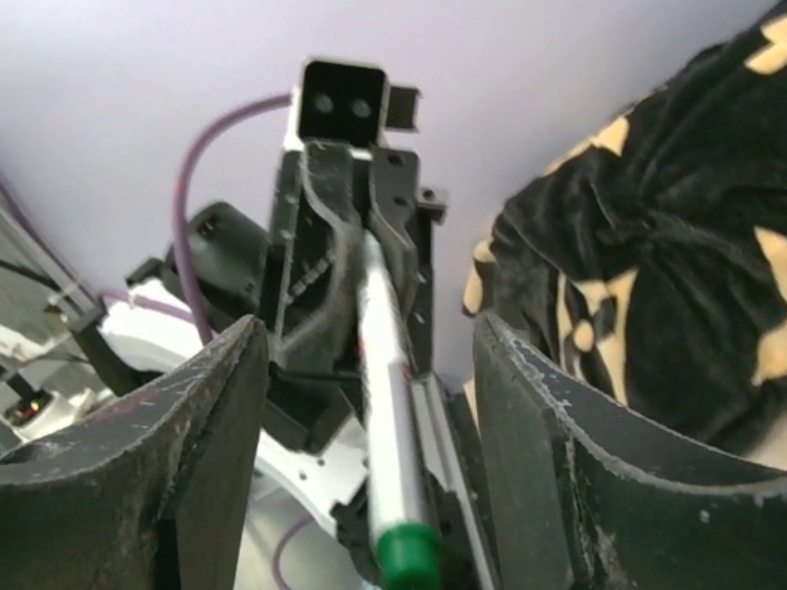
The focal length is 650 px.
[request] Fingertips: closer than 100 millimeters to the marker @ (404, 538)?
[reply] Yep
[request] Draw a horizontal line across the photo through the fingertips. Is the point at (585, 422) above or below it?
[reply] Below
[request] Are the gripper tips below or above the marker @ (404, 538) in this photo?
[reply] Above
